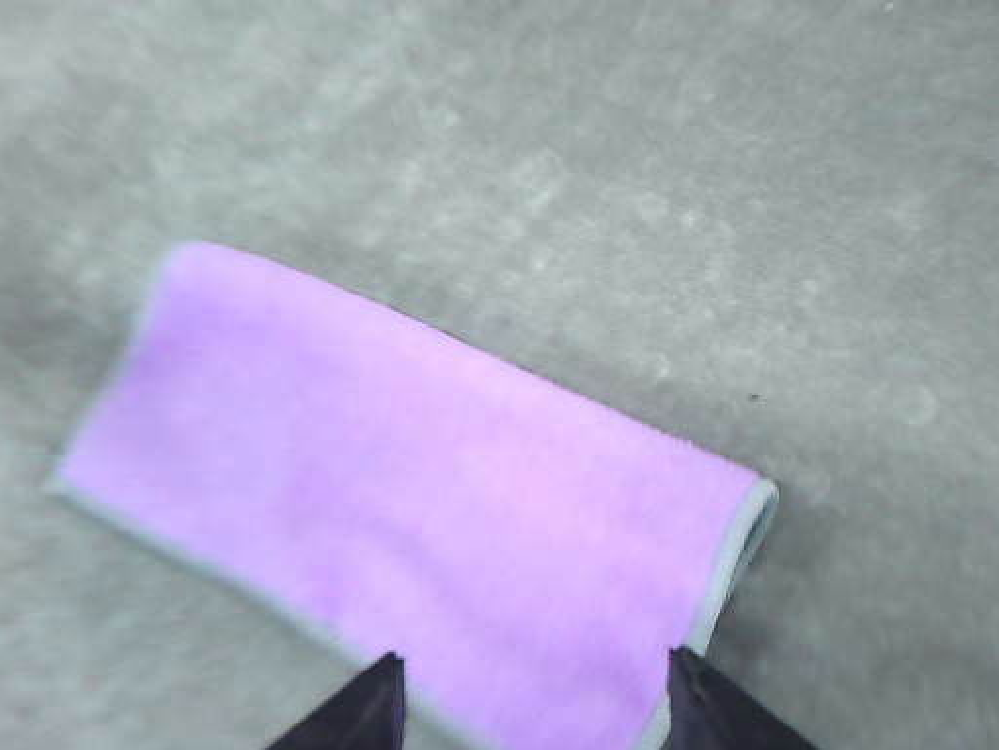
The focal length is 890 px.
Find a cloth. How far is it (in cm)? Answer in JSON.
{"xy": [440, 509], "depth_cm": 29.0}
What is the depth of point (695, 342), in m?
0.31
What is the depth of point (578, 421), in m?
0.29
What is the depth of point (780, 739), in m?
0.10
